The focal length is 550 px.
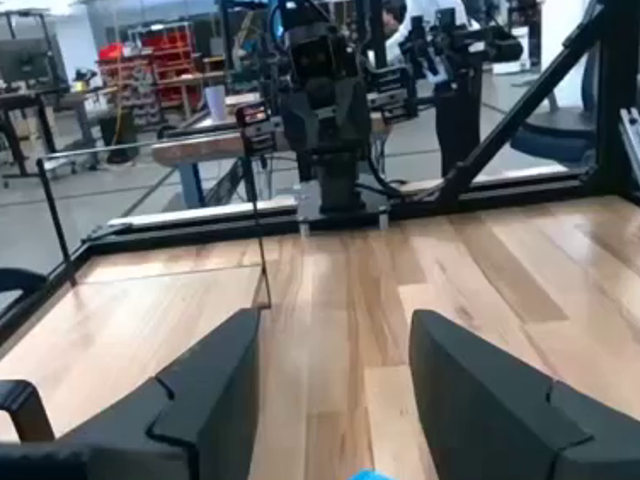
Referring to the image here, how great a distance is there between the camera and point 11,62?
465.7 centimetres

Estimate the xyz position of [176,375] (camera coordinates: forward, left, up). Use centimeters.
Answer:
(7.5, 2.0, -1.9)

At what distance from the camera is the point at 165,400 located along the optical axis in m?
0.07

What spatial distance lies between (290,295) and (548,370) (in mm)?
265

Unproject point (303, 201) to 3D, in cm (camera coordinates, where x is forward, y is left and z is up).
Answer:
(80.8, 2.5, 5.6)

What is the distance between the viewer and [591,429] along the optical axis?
64 millimetres

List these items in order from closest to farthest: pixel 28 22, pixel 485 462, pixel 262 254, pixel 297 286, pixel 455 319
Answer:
pixel 485 462
pixel 455 319
pixel 297 286
pixel 262 254
pixel 28 22

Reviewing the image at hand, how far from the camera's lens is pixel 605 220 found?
66.5 centimetres

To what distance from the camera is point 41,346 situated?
529mm

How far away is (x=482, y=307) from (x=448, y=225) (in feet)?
0.76

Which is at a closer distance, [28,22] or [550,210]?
[550,210]

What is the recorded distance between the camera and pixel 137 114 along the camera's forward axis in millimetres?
4735

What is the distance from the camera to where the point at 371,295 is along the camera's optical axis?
55.4 cm

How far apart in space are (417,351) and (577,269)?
50.7 centimetres

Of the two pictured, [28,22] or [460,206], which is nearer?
[460,206]

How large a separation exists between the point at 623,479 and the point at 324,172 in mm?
717

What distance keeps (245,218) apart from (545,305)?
0.46 meters

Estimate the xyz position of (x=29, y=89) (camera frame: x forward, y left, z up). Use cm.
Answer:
(465.9, 252.6, 131.0)

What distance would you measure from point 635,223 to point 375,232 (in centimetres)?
30.1

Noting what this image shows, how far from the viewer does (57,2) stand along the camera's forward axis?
460.3cm

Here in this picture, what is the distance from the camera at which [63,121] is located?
479.8cm

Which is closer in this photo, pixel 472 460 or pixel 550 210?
pixel 472 460

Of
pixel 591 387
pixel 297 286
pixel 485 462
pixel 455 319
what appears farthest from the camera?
pixel 297 286
